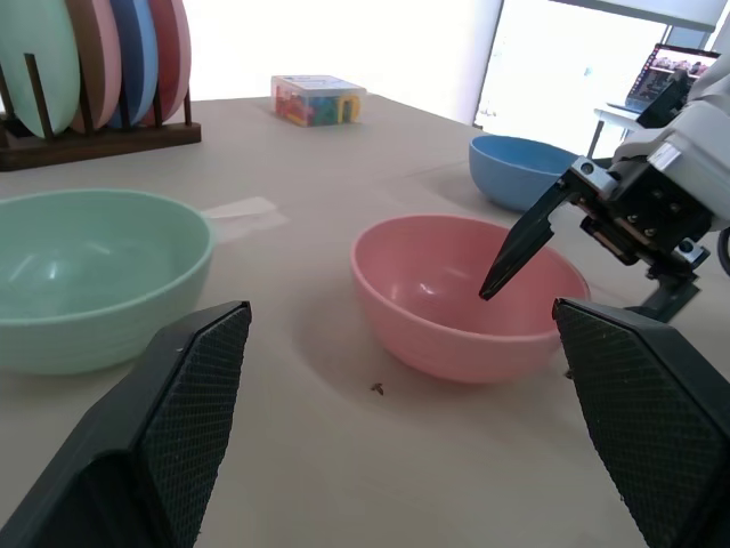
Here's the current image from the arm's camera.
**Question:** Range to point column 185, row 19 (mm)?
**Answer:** ~456mm.

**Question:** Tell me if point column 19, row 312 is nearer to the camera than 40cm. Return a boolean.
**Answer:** True

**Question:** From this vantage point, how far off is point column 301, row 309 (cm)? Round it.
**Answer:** ~29cm.

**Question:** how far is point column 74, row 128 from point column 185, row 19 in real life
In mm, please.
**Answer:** ~165mm.

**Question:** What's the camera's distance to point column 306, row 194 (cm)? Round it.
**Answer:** ~45cm.

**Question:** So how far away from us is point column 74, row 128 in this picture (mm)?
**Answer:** ~477mm.

